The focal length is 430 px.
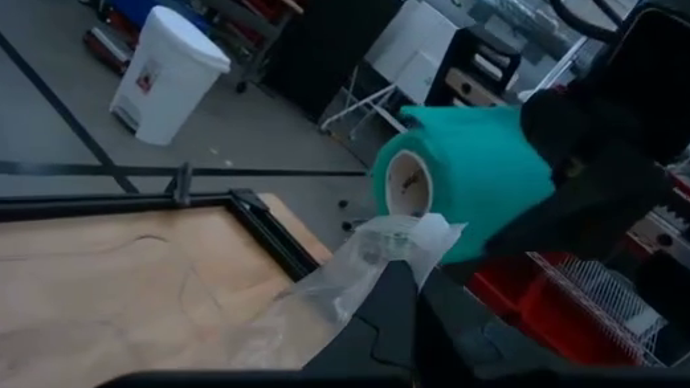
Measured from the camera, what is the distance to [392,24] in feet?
16.08

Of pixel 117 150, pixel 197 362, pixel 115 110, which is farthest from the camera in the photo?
pixel 115 110

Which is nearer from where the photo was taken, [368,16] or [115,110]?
[115,110]

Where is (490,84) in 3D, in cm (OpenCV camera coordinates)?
(7.8, -5.9, 22.8)

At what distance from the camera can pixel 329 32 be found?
4527mm

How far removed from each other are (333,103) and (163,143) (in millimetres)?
2951

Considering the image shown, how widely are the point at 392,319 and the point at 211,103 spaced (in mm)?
3660

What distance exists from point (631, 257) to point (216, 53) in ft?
7.79

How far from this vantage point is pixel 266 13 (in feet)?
13.68

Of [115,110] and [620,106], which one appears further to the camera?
[115,110]

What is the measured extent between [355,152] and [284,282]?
445.9 centimetres

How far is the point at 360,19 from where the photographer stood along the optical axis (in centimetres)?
454.7

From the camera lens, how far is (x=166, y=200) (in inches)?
25.73

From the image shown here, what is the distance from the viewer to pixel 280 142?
3852mm

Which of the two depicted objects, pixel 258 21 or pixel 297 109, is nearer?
pixel 258 21

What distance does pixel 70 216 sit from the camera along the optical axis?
0.53 meters

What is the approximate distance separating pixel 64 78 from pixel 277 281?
2.31m

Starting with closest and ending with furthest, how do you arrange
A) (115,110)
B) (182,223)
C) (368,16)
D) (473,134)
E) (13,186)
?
(473,134)
(182,223)
(13,186)
(115,110)
(368,16)

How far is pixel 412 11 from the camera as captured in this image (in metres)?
4.79

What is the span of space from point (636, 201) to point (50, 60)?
2949mm

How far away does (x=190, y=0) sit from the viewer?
3485 mm

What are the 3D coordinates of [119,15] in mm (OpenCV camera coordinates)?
(-1492, -1186, 2963)

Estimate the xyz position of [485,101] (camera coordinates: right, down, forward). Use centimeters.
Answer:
(7.4, -4.9, 22.4)
